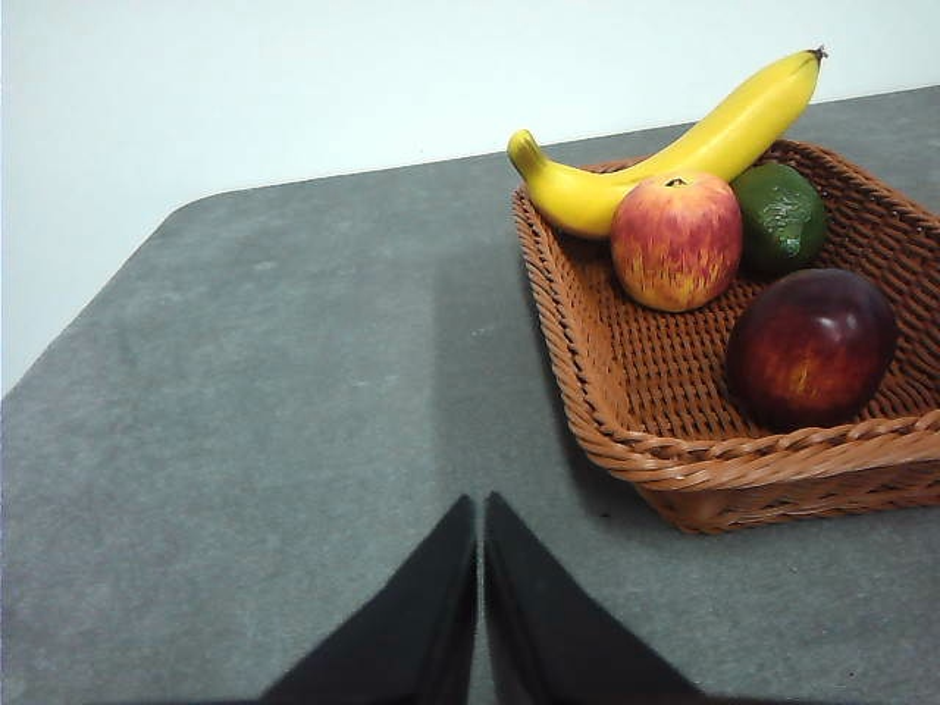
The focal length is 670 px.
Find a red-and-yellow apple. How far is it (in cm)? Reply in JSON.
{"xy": [676, 240], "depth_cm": 34.1}
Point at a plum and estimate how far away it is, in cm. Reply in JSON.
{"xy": [811, 347], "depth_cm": 25.6}
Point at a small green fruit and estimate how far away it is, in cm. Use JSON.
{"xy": [780, 216], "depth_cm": 36.2}
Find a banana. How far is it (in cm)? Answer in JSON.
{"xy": [689, 143], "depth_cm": 40.8}
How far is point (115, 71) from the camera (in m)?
0.633
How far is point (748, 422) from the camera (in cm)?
29.4
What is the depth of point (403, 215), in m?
0.591
